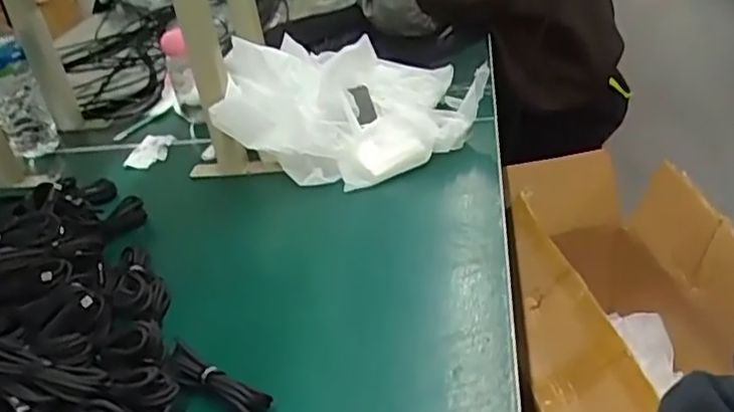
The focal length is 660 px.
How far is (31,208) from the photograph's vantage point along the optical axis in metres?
0.731

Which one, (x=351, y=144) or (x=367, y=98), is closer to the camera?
(x=351, y=144)

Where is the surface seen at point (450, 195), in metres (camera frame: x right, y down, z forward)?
(0.093, -0.012, 0.736)

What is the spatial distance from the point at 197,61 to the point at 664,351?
725mm

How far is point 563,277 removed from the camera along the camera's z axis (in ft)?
2.696

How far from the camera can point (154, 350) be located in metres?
0.533

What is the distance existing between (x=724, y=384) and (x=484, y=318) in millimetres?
224

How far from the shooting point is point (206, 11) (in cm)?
72.2

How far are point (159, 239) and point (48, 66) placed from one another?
38.5 cm

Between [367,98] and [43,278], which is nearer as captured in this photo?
[43,278]

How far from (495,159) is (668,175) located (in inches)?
10.15

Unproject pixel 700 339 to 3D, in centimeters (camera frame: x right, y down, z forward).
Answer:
(44.8, 17.9, 89.1)

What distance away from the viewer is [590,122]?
1331 mm

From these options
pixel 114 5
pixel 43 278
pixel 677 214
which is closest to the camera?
pixel 43 278

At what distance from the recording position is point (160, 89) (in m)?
1.121

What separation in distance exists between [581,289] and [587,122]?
64.3 cm

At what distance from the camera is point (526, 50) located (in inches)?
41.84

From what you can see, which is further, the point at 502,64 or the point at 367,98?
the point at 502,64

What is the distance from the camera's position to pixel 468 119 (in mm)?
797

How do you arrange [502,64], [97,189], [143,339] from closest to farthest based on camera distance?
1. [143,339]
2. [97,189]
3. [502,64]

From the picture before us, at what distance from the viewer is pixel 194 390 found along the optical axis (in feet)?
1.713

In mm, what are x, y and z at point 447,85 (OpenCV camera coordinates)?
(107, -159, 878)

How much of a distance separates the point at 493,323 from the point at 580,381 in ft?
0.772
